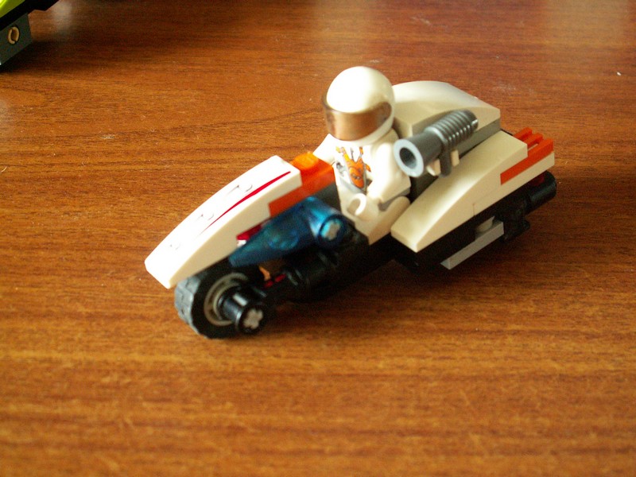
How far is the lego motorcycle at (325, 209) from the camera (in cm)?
23.7
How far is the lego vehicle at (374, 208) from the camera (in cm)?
23.7
